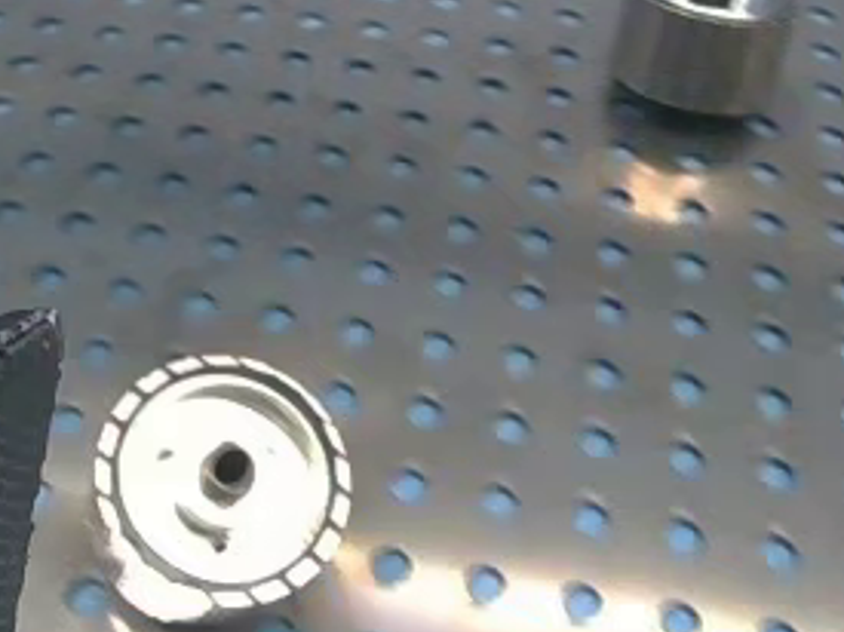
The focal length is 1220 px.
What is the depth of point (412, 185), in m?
0.284
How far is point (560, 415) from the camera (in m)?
0.239
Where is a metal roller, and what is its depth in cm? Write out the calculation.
Pixel: (707, 26)
Opposite edges: (622, 21), (784, 52)
Size in the image = sqrt((784 - 622)^2 + (52 - 21)^2) = 165 px
Real size: about 3.9 cm
Distance = focal length * real size / size in the image = 1220 * 3.9 / 165 = 28.8 cm
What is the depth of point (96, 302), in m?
0.252
